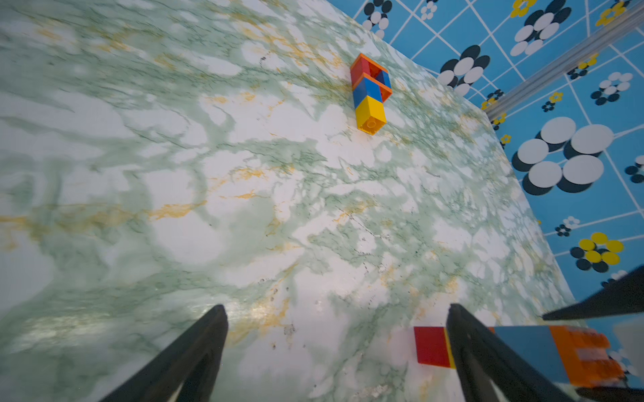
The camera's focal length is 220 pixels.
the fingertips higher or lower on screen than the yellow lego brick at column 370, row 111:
Lower
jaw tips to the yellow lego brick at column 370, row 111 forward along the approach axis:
28.5cm
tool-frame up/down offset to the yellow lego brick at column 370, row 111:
Up by 3.4cm
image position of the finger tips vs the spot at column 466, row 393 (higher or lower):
Higher
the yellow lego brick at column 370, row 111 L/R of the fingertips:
Right
